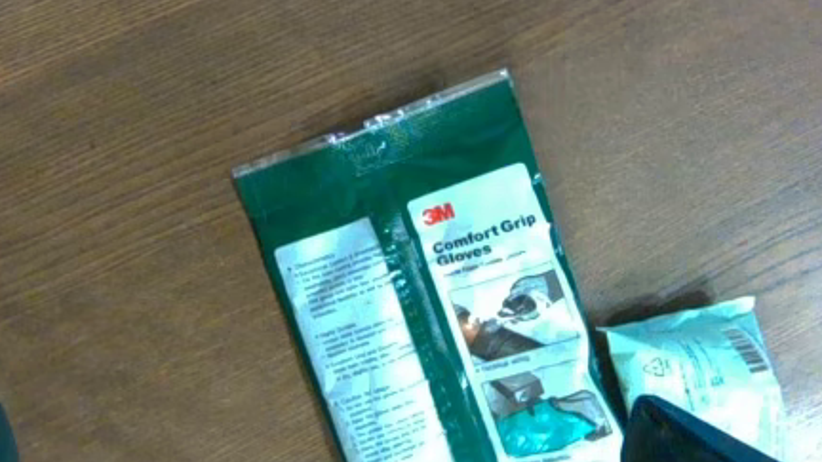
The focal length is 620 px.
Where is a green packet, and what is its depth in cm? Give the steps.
Location: (400, 208)
Edge pixels: (318, 391), (580, 309)
Apparent size = sqrt((580 - 318)^2 + (391 - 309)^2) = 275 px
Physical size: about 13.3 cm
Depth = focal length * physical size / apparent size = 620 * 13.3 / 275 = 30.0 cm
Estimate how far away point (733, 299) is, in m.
0.331
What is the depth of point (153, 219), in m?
0.310
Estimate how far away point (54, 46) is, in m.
0.308
